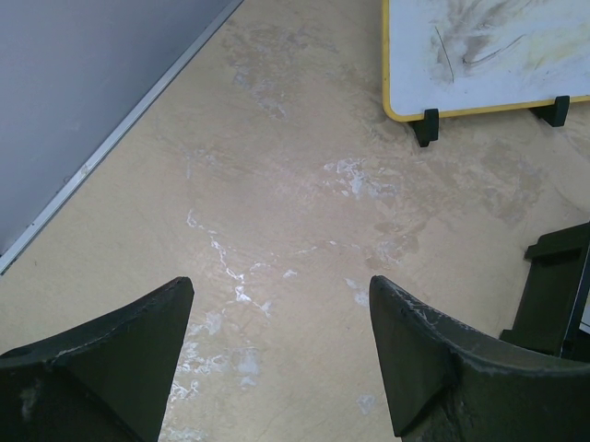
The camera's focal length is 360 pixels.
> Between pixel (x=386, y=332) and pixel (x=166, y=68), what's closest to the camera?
pixel (x=386, y=332)
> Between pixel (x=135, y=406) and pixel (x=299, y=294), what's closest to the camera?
pixel (x=135, y=406)
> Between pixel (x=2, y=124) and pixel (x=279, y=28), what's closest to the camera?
pixel (x=2, y=124)
